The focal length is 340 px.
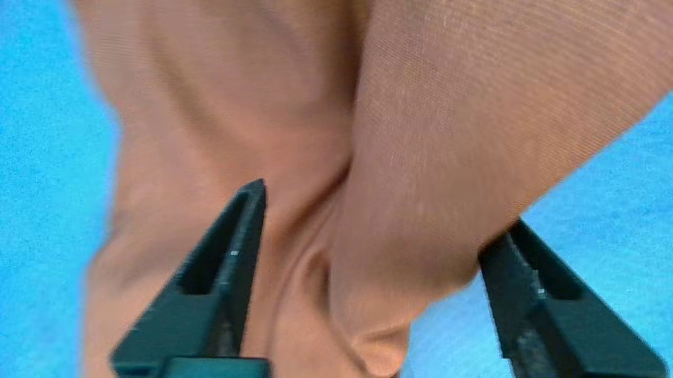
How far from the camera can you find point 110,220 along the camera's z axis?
0.726 feet

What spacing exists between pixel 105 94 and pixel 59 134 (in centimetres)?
4.3

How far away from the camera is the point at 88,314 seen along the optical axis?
8.96 inches

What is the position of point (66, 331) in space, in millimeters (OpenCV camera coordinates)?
(-190, 99, 235)

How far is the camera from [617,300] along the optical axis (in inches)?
8.39

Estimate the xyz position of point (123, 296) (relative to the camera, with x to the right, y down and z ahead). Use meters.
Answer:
(-0.134, 0.067, 0.209)

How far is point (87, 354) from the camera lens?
229 mm

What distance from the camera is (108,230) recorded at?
0.222 m

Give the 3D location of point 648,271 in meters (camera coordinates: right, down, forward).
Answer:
(0.196, 0.051, 0.212)

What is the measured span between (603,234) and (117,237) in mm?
311

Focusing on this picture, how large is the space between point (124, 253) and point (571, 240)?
0.283 metres

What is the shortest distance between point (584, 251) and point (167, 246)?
10.32 inches

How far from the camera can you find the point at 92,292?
0.735 feet

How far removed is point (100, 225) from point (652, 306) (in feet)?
1.191

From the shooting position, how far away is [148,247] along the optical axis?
20.9 centimetres

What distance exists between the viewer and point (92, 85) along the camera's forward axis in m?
0.208

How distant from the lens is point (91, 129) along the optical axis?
21.4cm

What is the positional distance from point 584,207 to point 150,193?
0.899 feet
